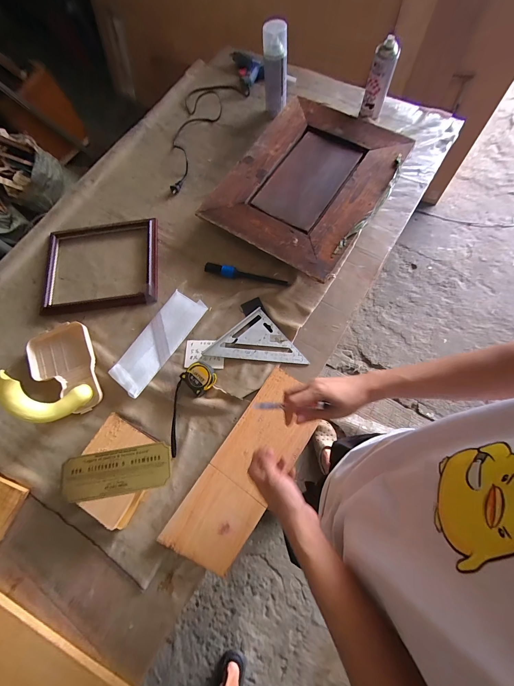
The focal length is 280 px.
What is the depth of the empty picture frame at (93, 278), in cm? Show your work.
Endpoints: (45, 266), (157, 266)
True span ≈ 30.4 cm
Span in pixels = 157 - 45 = 112 px
Depth = focal length * true span / span in pixels = 280 * 30.4 / 112 = 76.0 cm
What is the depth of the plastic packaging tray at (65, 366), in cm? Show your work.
Endpoints: (58, 325), (82, 414)
True span ≈ 22.4 cm
Span in pixels = sqrt((82 - 58)^2 + (414 - 325)^2) = 92 px
Depth = focal length * true span / span in pixels = 280 * 22.4 / 92 = 68.2 cm
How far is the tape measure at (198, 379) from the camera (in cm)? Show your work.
Endpoints: (189, 365), (211, 388)
True span ≈ 7.3 cm
Span in pixels = sqrt((211 - 189)^2 + (388 - 365)^2) = 32 px
Depth = focal length * true span / span in pixels = 280 * 7.3 / 32 = 63.9 cm
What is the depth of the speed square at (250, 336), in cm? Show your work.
Endpoints: (203, 352), (309, 362)
True span ≈ 25.3 cm
Span in pixels = sqrt((309 - 203)^2 + (362 - 352)^2) = 106 px
Depth = focal length * true span / span in pixels = 280 * 25.3 / 106 = 66.8 cm
